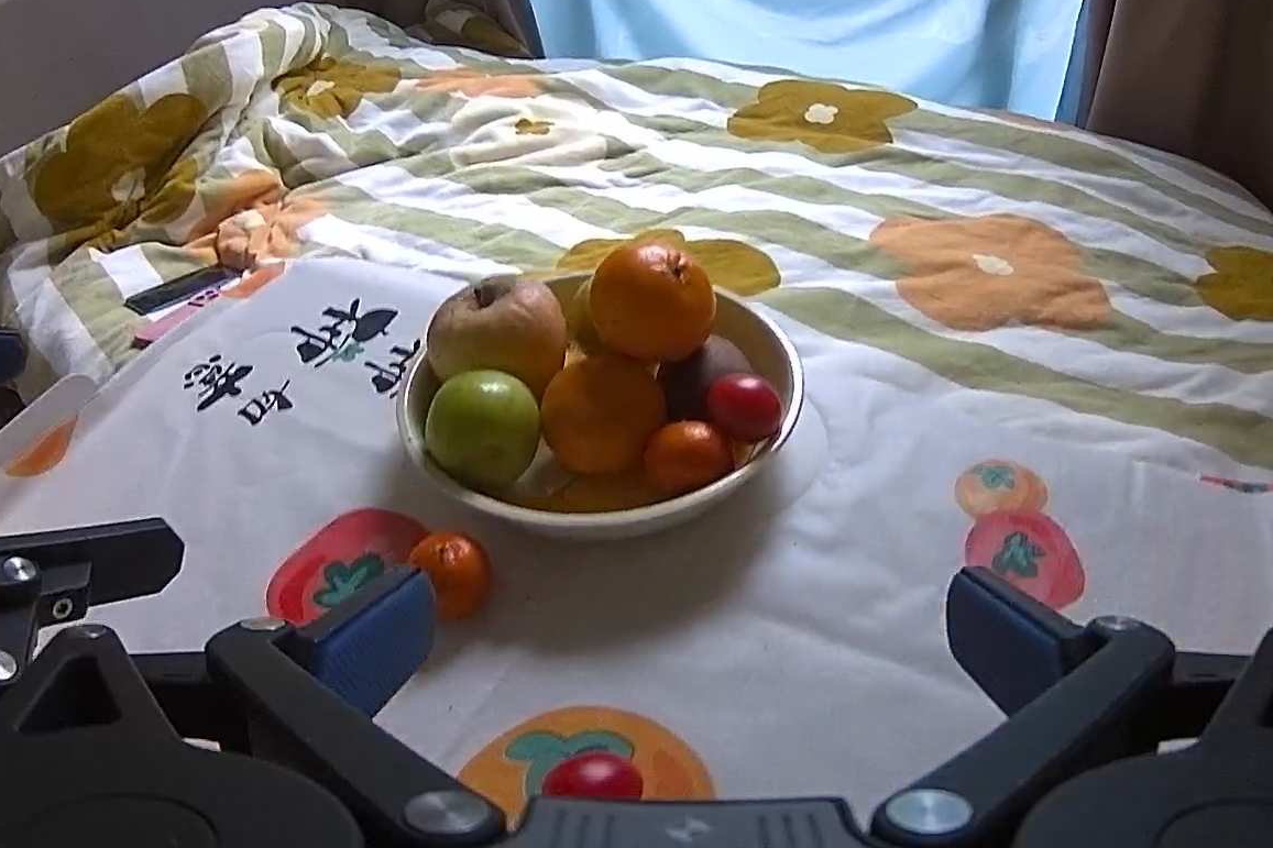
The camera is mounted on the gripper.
**Question:** I need the width of the small red tomato at (744, 406). [millimetres] Leave out the unit.
**Answer:** 33

**Question:** Using depth, how far is the flowered striped quilt at (1111, 297) from the small red tomato at (744, 406) (millimetres)? Leave out the unit.
**Answer:** 685

**Question:** Determine the physical width of the green apple at (482, 426). [millimetres] Leave out the unit.
**Answer:** 53

**Question:** Which of the green apple at (482, 426) and the flowered striped quilt is at the front, depth-wise?
**Answer:** green apple

**Question:** Could you estimate how far the small red tomato at (744, 406) is from the camera (millimetres)? Leave out the unit.
**Answer:** 364

